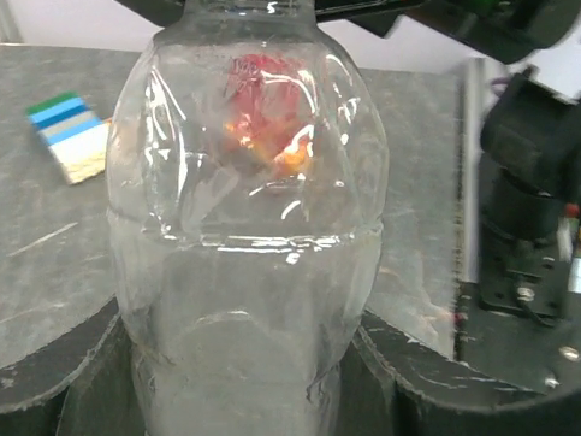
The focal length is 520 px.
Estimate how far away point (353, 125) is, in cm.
8.6
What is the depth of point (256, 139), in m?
0.081
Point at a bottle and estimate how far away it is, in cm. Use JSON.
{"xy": [249, 154], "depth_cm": 8.1}
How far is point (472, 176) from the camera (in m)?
0.529
